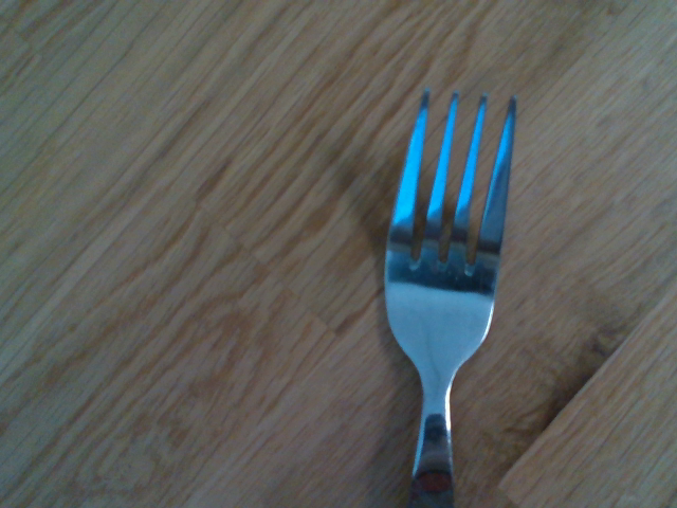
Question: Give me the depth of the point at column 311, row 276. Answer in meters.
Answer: 0.158 m

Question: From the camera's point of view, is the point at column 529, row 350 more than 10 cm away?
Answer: Yes

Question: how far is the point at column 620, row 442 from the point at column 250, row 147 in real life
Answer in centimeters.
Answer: 11.5 cm

